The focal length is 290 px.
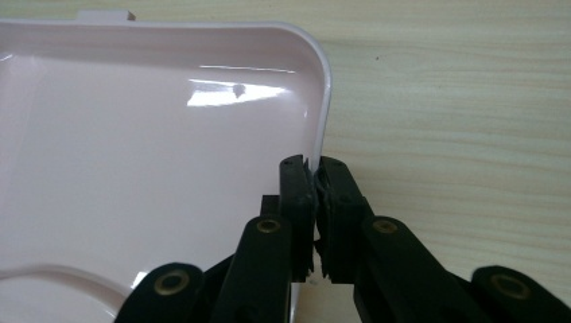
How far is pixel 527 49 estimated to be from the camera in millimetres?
194

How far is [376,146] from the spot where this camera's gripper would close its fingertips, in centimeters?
11.5

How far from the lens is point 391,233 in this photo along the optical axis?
69mm

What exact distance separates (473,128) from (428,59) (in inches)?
2.25

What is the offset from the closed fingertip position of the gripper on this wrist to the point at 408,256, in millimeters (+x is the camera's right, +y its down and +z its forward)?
(17, 13, -51)

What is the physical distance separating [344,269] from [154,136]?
14.4cm

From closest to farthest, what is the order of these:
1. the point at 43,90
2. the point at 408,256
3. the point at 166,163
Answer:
the point at 408,256
the point at 166,163
the point at 43,90

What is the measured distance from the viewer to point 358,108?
216 millimetres

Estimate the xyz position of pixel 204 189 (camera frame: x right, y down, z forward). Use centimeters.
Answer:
(-4.6, 1.6, 16.6)

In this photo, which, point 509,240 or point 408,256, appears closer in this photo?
point 408,256

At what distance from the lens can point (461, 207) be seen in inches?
7.62

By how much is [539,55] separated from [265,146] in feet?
0.63

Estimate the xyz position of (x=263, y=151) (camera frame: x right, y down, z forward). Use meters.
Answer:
(-0.012, -0.005, 0.163)

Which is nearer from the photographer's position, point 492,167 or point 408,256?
point 408,256

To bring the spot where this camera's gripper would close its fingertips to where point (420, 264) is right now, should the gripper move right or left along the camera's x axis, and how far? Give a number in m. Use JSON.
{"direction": "right", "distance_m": 0.018}

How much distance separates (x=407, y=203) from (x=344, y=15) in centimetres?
15.0

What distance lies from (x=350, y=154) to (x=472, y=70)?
0.329ft

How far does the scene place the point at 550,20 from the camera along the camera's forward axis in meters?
0.19

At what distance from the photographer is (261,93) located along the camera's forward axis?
0.17 metres

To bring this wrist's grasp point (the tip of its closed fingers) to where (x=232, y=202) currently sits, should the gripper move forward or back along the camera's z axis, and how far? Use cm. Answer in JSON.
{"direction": "forward", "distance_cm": 5.0}

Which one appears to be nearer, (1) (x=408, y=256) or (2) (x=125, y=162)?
(1) (x=408, y=256)

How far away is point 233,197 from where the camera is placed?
162 mm

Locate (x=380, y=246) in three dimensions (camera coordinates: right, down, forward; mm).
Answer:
(21, 19, 65)

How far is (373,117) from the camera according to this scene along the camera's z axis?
213 mm

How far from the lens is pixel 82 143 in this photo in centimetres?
18.5

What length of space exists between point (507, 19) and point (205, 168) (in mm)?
224

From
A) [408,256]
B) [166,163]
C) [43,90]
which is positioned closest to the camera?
[408,256]
